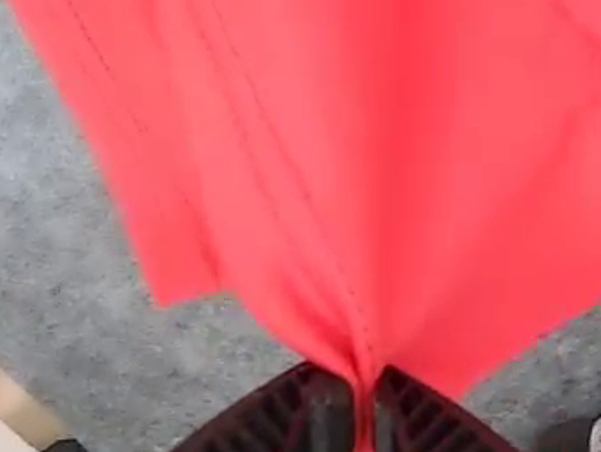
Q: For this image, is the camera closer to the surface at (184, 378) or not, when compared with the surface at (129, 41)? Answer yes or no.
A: no
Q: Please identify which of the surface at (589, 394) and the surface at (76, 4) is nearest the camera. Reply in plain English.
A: Looks like the surface at (76, 4).
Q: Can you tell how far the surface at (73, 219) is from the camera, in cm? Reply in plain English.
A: Close to 23.2 cm.
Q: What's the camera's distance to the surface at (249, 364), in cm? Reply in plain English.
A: That's 24.5 cm.
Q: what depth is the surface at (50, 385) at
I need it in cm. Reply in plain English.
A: The depth is 25.4 cm.
